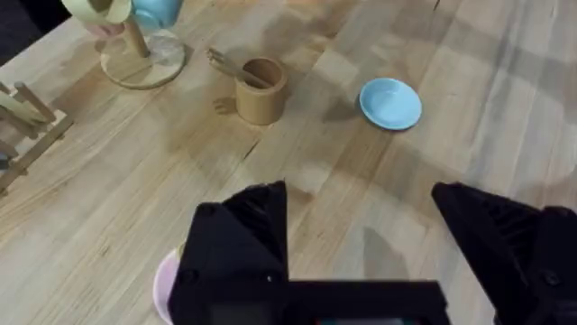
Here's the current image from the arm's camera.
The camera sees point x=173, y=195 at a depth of 0.343 m.
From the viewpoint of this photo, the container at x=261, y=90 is 0.345 m away.
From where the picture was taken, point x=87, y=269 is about 0.303 m away.
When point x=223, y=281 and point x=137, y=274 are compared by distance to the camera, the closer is point x=223, y=281.
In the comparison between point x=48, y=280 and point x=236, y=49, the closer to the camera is point x=48, y=280.
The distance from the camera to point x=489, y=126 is 0.422 m.
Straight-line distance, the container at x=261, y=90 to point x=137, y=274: 0.216 m.
